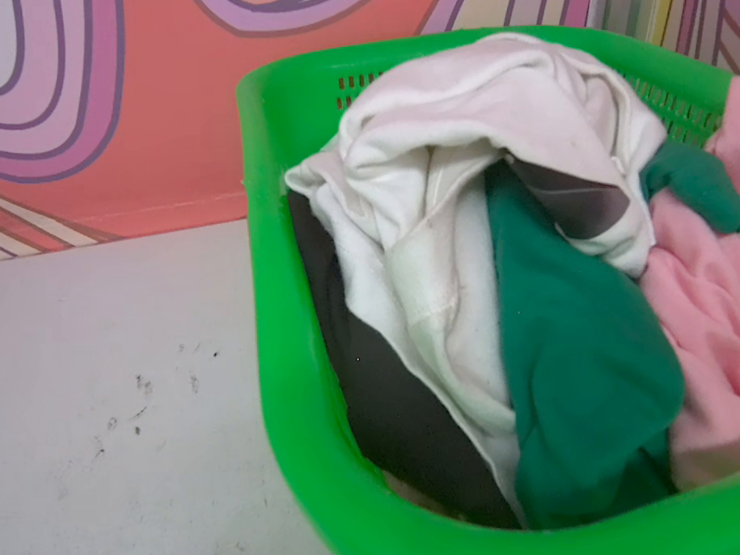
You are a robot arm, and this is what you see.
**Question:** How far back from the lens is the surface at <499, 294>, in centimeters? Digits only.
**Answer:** 17.5

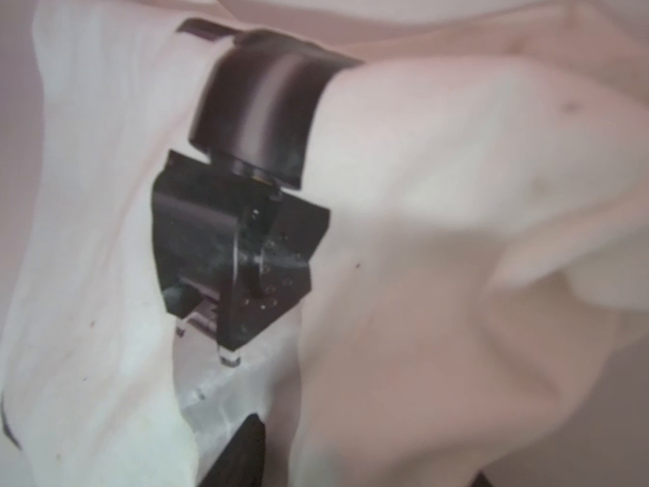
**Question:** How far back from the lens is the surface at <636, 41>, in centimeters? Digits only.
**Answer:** 7.2

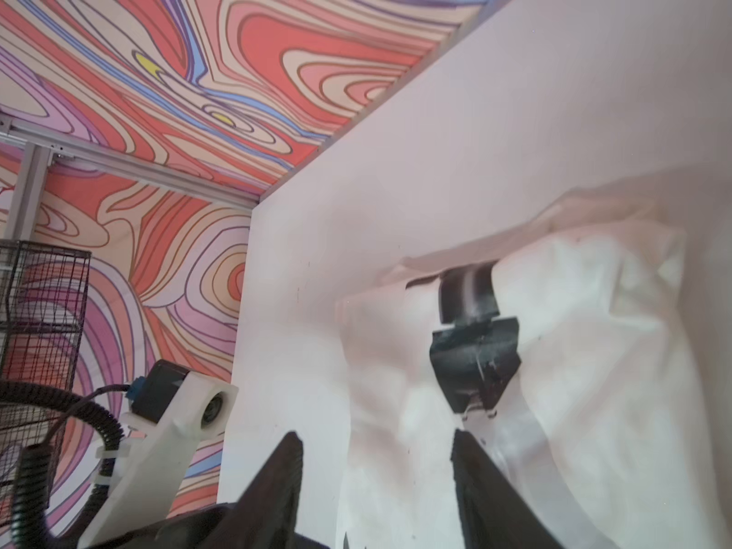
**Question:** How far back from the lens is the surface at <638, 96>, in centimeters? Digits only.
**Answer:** 16.3

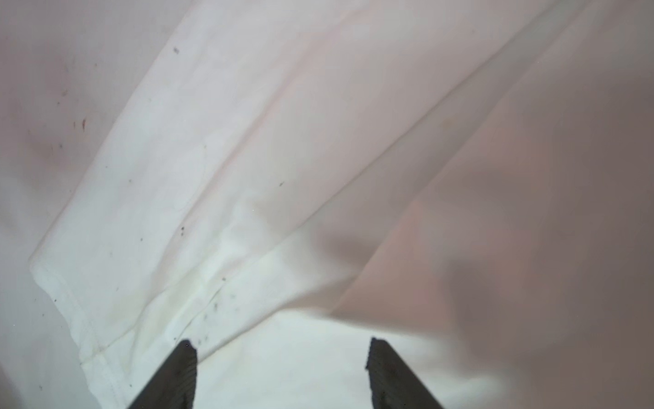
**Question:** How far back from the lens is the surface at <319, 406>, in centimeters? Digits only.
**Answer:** 14.7

